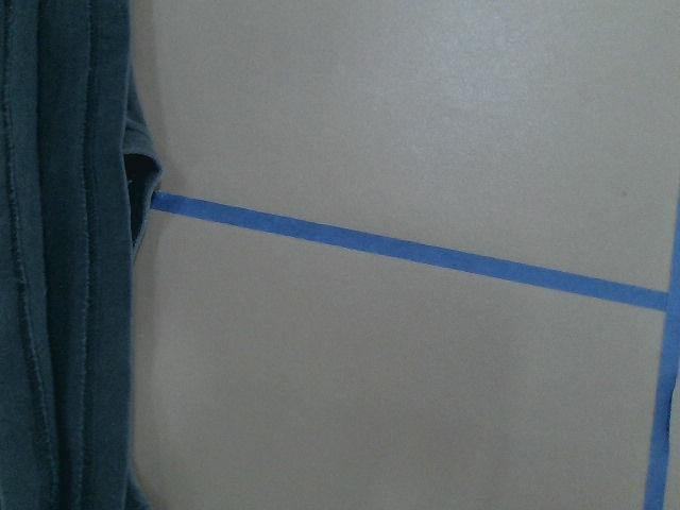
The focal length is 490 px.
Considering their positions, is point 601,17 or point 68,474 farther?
point 601,17

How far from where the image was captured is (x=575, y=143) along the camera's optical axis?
26.3 cm

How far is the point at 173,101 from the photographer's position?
260 mm

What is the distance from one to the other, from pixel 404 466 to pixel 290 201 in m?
0.143

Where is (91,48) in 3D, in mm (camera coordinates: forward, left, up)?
(250, 127, 105)

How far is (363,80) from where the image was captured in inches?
10.40

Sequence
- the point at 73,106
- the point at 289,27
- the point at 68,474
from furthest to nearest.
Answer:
1. the point at 289,27
2. the point at 73,106
3. the point at 68,474

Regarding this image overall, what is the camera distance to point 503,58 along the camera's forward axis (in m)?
0.269

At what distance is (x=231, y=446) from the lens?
0.236 m

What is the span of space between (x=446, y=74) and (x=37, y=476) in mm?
279

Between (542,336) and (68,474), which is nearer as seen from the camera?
(68,474)

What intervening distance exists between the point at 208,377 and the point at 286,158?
0.117 metres

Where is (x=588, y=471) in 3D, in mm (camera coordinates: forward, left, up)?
(240, -121, -107)

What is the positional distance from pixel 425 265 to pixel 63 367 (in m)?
0.181

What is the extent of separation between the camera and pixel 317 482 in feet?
0.771

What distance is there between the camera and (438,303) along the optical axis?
0.817 ft

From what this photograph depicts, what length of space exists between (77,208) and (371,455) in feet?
0.613

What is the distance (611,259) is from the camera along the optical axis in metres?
0.255

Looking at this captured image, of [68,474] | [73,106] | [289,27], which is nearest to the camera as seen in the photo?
[68,474]

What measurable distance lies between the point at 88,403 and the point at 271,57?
195 millimetres

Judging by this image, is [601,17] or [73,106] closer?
[73,106]

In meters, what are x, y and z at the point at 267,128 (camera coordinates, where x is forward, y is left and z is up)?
(0.259, 0.039, 0.066)

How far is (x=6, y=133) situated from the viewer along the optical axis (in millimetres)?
238
